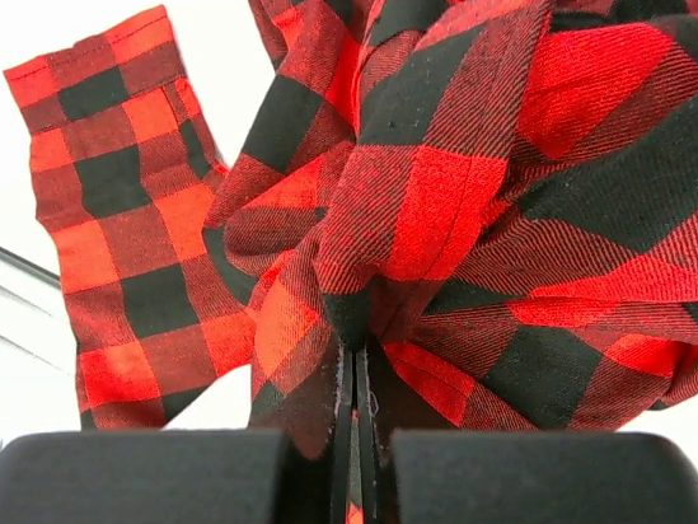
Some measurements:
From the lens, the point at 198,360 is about 285 millimeters away.
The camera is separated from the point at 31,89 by 297 millimeters.
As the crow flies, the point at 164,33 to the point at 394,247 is 237 millimeters.
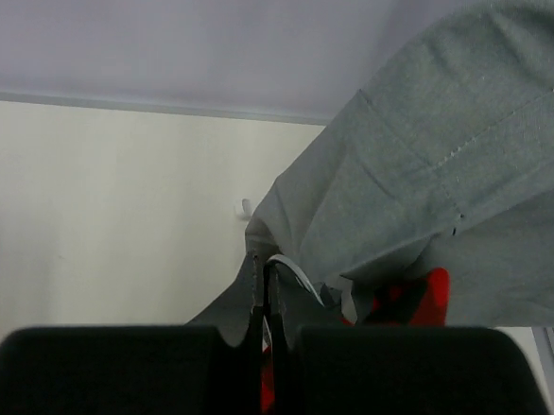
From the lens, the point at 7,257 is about 509 millimeters away.
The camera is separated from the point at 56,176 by 573 millimeters.
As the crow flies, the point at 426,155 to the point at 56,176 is 589 millimeters.
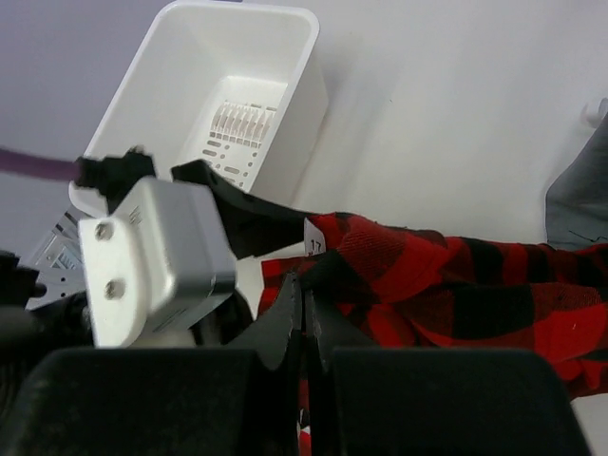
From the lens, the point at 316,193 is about 581 millimeters away.
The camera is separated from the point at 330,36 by 658 millimeters.
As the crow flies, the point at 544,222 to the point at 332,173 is 297 millimeters.
